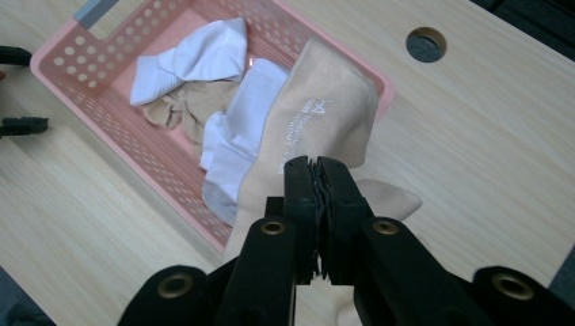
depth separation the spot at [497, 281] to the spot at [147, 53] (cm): 31.5
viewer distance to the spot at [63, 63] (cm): 30.3
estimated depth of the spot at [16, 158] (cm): 35.5
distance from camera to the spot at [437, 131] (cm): 33.8
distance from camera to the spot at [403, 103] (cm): 34.6
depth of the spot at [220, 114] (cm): 31.3
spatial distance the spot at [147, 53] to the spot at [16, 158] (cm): 20.1
